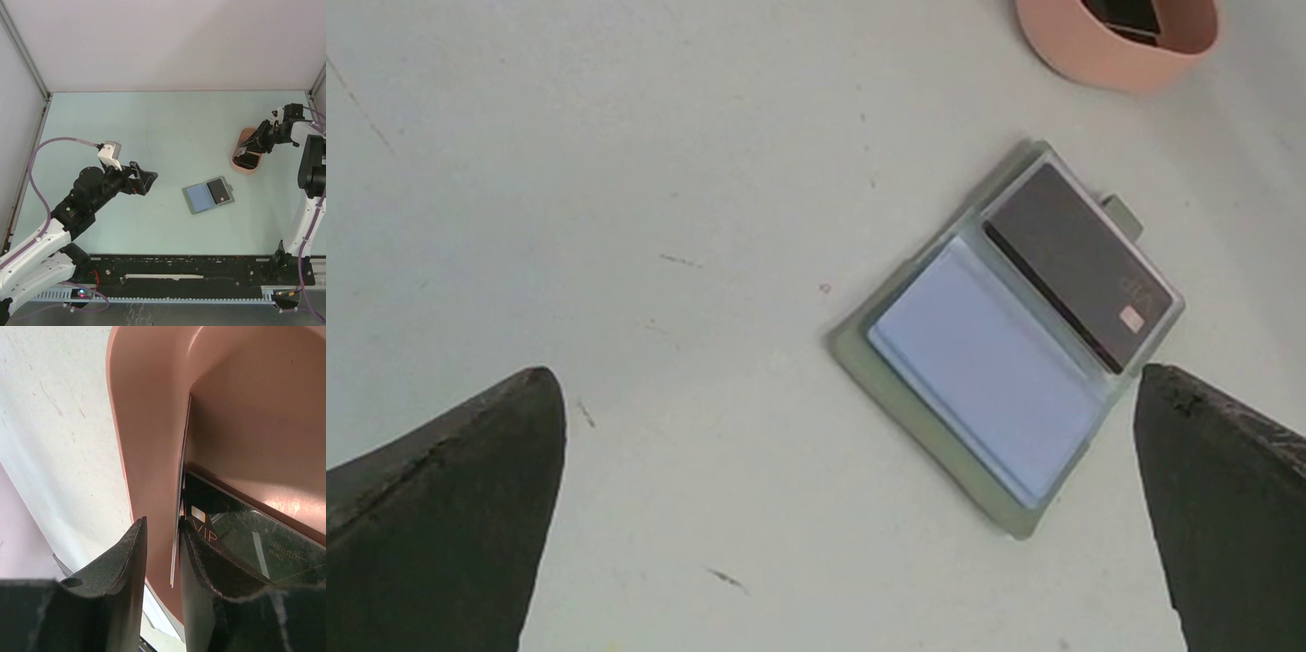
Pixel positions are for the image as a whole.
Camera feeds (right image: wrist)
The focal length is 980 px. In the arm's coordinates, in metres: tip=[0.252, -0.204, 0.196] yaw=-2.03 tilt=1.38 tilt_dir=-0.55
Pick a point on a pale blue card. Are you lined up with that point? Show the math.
Pale blue card: pixel (997, 371)
Spot straight below the gripper: (593, 583)
Offset right in the picture ≈ 0.147 m
Offset up in the picture ≈ 0.089 m
Picture right, in the arm's axes = (cos(yaw), sin(yaw)) = (cos(-2.03), sin(-2.03)) = (-0.443, -0.896)
Picture up, in the arm's axes = (-sin(yaw), cos(yaw)) = (0.896, -0.443)
Move = offset right × picture right + offset up × picture up = 0.147 × (-0.443, -0.896) + 0.089 × (0.896, -0.443) = (0.015, -0.171) m
Target = tip + move = (0.252, -0.204) + (0.015, -0.171) = (0.267, -0.375) m
Length of the move = √(0.015² + (-0.171)²) = 0.172 m
Lined up (within 0.02 m)? 0.172 ≥ 0.02, so no
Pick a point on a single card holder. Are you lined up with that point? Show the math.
Single card holder: pixel (938, 430)
Spot straight below the gripper: (593, 583)
Offset right in the picture ≈ 0.121 m
Offset up in the picture ≈ 0.063 m
Picture right, in the arm's axes = (cos(yaw), sin(yaw)) = (cos(-2.03), sin(-2.03)) = (-0.443, -0.896)
Picture up, in the arm's axes = (-sin(yaw), cos(yaw)) = (0.896, -0.443)
Move = offset right × picture right + offset up × picture up = 0.121 × (-0.443, -0.896) + 0.063 × (0.896, -0.443) = (0.003, -0.136) m
Target = tip + move = (0.252, -0.204) + (0.003, -0.136) = (0.255, -0.340) m
Length of the move = √(0.003² + (-0.136)²) = 0.136 m
Lined up (within 0.02 m)? 0.136 ≥ 0.02, so no
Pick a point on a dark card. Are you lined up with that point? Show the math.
Dark card: pixel (1080, 271)
Spot straight below the gripper: (593, 583)
Offset right in the picture ≈ 0.189 m
Offset up in the picture ≈ 0.140 m
Picture right, in the arm's axes = (cos(yaw), sin(yaw)) = (cos(-2.03), sin(-2.03)) = (-0.443, -0.896)
Picture up, in the arm's axes = (-sin(yaw), cos(yaw)) = (0.896, -0.443)
Move = offset right × picture right + offset up × picture up = 0.189 × (-0.443, -0.896) + 0.140 × (0.896, -0.443) = (0.042, -0.231) m
Target = tip + move = (0.252, -0.204) + (0.042, -0.231) = (0.294, -0.435) m
Length of the move = √(0.042² + (-0.231)²) = 0.235 m
Lined up (within 0.02 m)? 0.235 ≥ 0.02, so no
